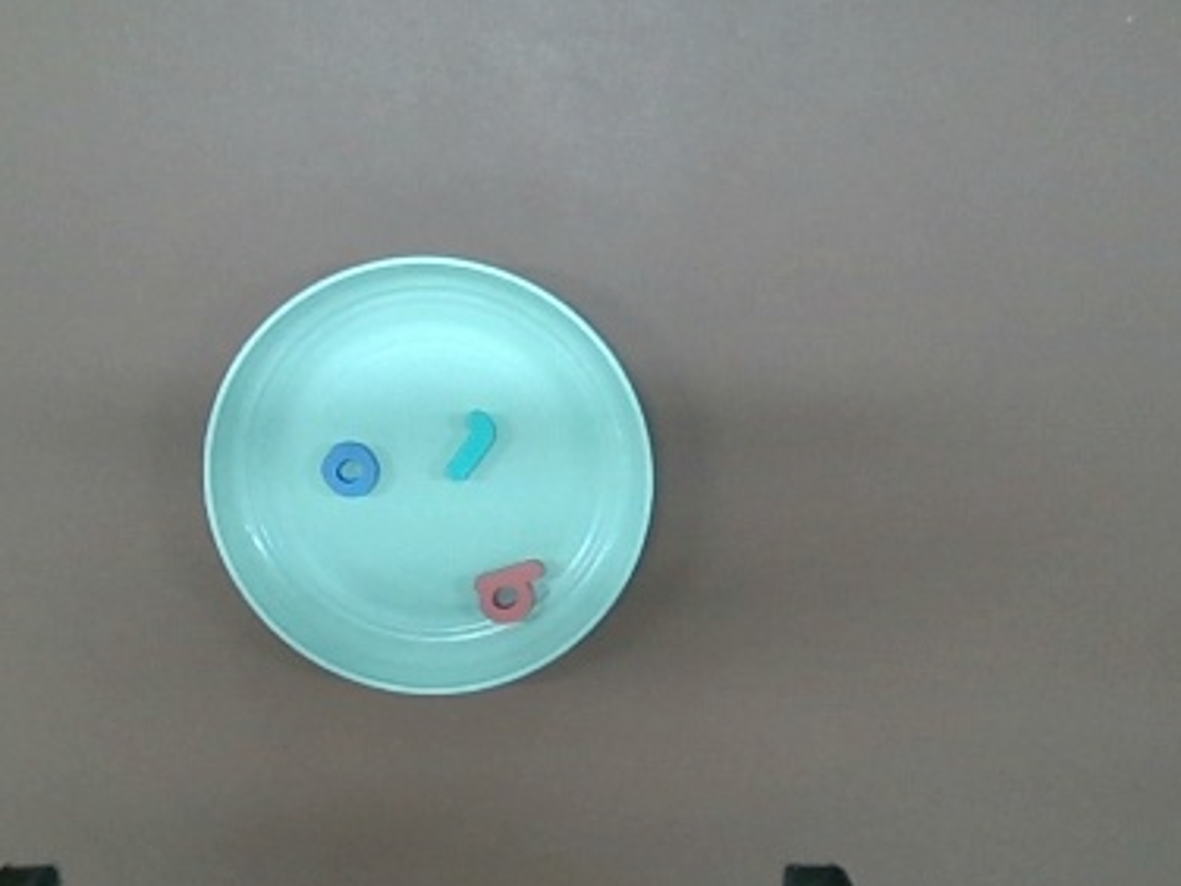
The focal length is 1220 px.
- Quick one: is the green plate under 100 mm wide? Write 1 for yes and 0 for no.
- 0
